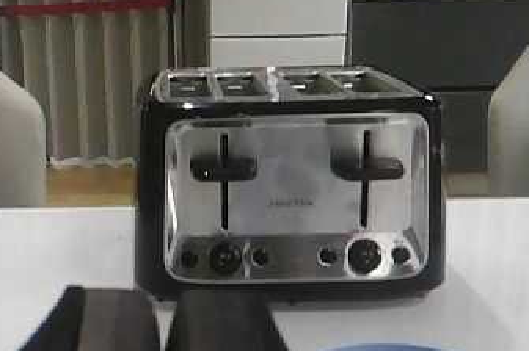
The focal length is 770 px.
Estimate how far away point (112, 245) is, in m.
0.817
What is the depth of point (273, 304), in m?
0.665
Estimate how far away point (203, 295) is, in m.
0.113
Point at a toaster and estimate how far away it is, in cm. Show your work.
Pixel: (292, 180)
Opposite edges: (137, 182), (441, 182)
Apparent span = 441 − 137 = 304 px
Physical span ≈ 25.1 cm
Depth = focal length × physical span ÷ apparent span = 770 × 25.1 ÷ 304 = 63.6 cm
